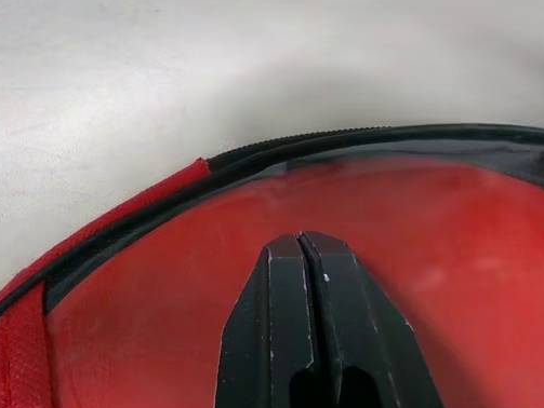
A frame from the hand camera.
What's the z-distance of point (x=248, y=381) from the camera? 5.9 cm
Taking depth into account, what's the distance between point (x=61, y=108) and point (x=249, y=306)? 10.6 cm
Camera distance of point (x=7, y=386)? 8.3 cm
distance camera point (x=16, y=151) 12.7 cm
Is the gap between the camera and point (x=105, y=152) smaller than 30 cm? yep
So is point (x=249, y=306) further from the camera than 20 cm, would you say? nope
